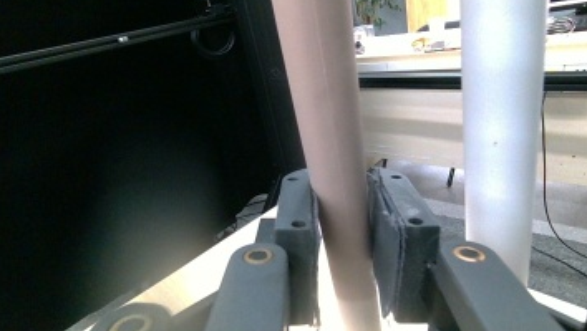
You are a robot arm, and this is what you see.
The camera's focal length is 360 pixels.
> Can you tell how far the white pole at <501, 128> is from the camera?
about 9 centimetres
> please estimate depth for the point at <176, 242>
about 159 centimetres
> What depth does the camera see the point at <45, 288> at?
about 125 centimetres
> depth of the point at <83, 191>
about 129 centimetres
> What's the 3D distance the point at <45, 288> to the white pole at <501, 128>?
about 153 centimetres
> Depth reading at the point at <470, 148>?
about 10 centimetres
